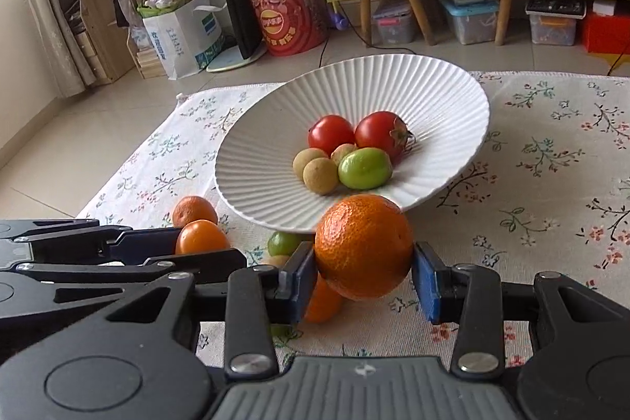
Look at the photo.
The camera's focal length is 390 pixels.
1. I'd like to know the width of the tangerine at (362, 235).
It measures about 1.3 in.
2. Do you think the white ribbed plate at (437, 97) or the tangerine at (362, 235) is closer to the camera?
The tangerine is nearer.
